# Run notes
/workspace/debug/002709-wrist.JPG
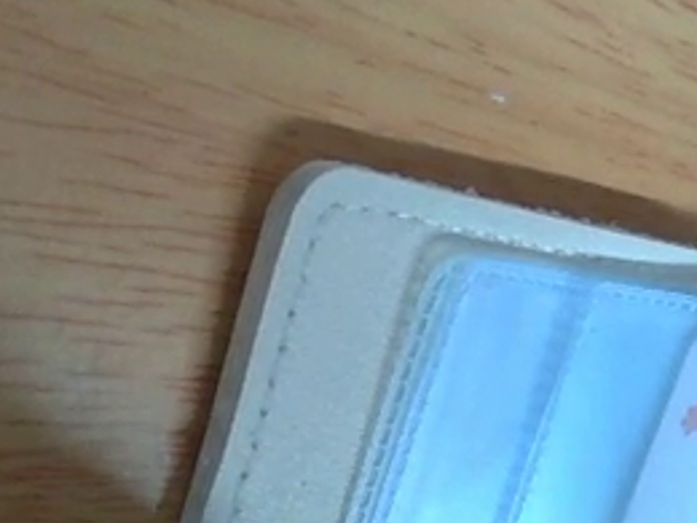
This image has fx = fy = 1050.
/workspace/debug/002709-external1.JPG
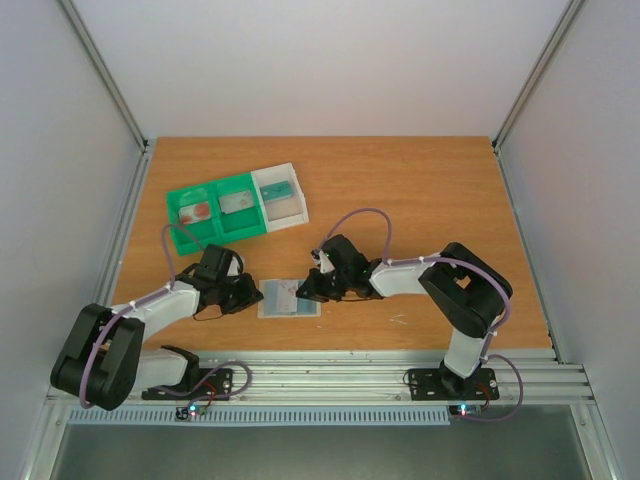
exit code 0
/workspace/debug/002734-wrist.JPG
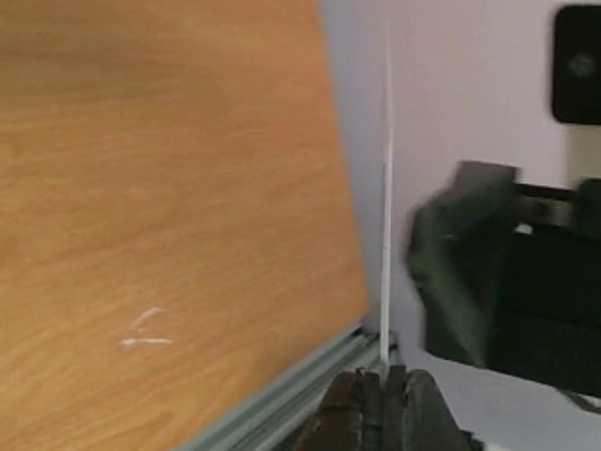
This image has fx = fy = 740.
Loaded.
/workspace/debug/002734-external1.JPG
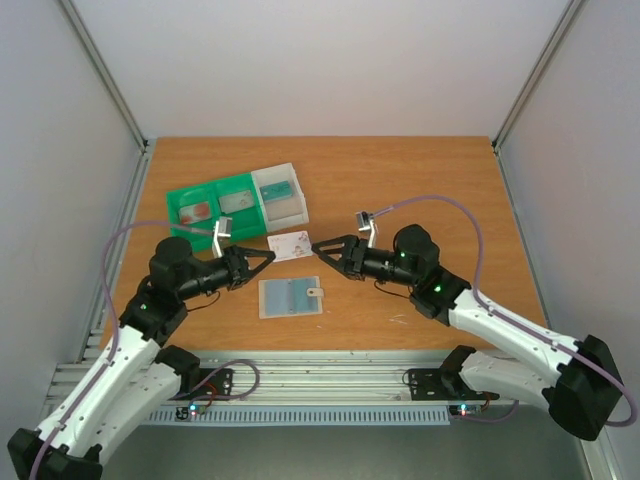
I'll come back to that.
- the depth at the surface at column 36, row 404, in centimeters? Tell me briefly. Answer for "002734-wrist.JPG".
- 39.0 centimeters from the camera.
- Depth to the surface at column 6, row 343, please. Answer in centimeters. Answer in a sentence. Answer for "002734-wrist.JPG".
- I'd estimate 37.7 centimeters.
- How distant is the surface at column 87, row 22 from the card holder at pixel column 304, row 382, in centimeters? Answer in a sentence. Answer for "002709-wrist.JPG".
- The distance is about 3.5 centimeters.
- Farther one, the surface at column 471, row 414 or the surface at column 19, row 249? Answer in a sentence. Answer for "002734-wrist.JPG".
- I think the surface at column 471, row 414.
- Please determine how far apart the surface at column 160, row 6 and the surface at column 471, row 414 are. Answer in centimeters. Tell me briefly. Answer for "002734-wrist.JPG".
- About 55.8 centimeters apart.
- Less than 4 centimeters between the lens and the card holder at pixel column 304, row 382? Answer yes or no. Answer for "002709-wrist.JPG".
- no
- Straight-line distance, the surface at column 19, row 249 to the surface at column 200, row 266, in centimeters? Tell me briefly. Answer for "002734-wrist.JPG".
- Roughly 15.8 centimeters in a straight line.
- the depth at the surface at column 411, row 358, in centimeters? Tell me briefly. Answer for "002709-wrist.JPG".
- 9.5 centimeters or so.
